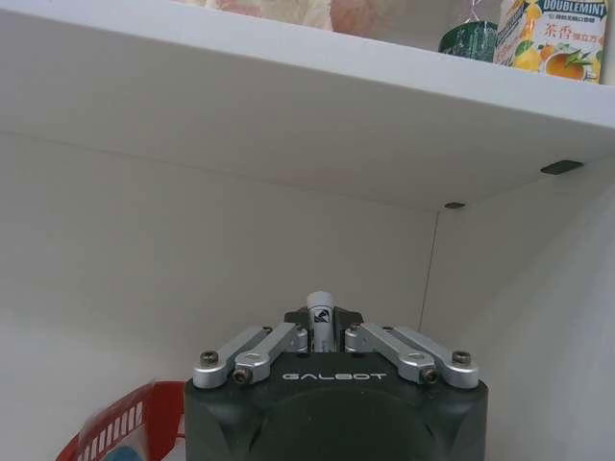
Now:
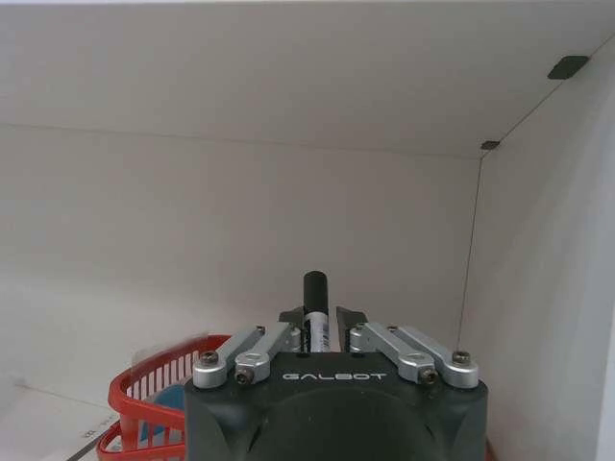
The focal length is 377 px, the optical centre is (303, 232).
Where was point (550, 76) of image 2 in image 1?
[542, 170]
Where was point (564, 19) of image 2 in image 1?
[582, 136]
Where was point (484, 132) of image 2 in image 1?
[456, 196]
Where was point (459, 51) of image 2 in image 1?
[480, 140]
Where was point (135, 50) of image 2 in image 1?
[131, 78]
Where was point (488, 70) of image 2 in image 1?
[493, 157]
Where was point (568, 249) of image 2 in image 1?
[562, 332]
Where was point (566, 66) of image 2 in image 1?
[560, 166]
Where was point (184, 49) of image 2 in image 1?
[195, 88]
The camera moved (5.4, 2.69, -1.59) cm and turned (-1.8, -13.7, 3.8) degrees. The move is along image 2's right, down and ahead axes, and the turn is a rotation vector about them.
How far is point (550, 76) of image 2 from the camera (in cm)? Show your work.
Same point in image 1: (542, 170)
Lens distortion: small
With the camera's turn undone = (542, 170) rotated by (1.8, 13.7, -3.8) degrees = (690, 120)
Disparity in x = 690 - 550 = 140 px
Pixels from centre = 690 - 303 = 387 px
Depth = (focal length * move right - pixels from centre * move ahead) / disparity = (377 * 5.4 - 387 * (-1.59)) / 140 = (2035.8 - (-615.33)) / 140 = 2651.13 / 140 = 18.9 cm
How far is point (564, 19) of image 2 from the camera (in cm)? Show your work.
Same point in image 1: (582, 136)
Lens distortion: small
With the camera's turn undone = (582, 136) rotated by (1.8, 13.7, -3.8) degrees = (750, 70)
Disparity in x = 750 - 564 = 186 px
Pixels from centre = 750 - 303 = 447 px
Depth = (focal length * move right - pixels from centre * move ahead) / disparity = (377 * 5.4 - 447 * (-1.59)) / 186 = (2035.8 - (-710.73)) / 186 = 2746.53 / 186 = 14.8 cm
